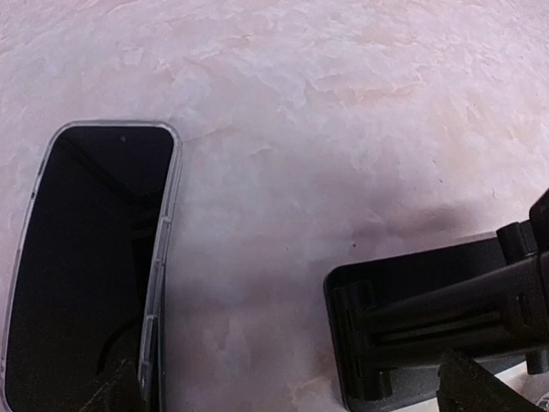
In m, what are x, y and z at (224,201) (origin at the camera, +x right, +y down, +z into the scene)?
(-0.025, -0.002, 0.174)

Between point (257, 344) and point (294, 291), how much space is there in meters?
0.029

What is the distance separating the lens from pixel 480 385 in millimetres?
69

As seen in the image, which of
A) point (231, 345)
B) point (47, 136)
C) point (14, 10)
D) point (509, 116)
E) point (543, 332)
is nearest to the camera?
point (543, 332)

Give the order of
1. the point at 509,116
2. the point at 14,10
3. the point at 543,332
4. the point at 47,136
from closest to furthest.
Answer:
the point at 543,332 → the point at 47,136 → the point at 509,116 → the point at 14,10

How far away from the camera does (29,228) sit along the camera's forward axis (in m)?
0.142

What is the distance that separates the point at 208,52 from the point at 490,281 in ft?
0.662

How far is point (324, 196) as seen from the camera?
17.8cm

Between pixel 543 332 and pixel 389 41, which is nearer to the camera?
pixel 543 332

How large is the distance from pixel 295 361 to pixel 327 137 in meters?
0.117

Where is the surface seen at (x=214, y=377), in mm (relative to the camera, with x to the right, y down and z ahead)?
(-27, 75, 142)

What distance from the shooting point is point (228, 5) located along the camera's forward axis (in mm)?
233

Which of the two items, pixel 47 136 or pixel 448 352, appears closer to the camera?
pixel 448 352

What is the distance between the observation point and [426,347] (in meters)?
0.108

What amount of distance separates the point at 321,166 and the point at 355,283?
65 millimetres

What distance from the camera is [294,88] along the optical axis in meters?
0.203

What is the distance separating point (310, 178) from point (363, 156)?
0.033 meters

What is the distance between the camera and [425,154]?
0.628 feet

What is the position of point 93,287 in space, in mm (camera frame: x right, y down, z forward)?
(-76, 34, 134)

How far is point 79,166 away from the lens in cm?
15.3

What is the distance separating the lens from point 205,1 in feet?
0.767

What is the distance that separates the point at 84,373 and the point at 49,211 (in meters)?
0.075

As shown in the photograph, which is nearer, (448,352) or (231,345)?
(448,352)
